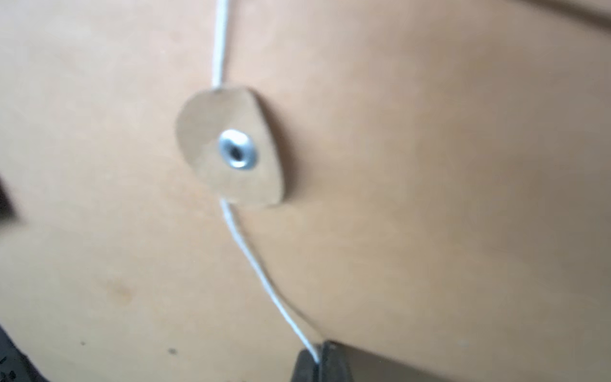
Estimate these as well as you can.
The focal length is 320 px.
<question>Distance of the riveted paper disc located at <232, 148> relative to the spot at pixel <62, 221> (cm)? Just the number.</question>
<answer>6.8</answer>
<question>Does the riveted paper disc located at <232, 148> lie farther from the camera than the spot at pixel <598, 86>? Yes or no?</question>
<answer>yes</answer>
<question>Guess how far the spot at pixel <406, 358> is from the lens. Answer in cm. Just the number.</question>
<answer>8.2</answer>
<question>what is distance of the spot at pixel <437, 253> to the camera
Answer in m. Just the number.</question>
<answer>0.063</answer>
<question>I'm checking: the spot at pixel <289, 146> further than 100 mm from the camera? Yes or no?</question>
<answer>no</answer>
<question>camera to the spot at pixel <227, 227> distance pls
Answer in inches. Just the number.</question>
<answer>3.1</answer>
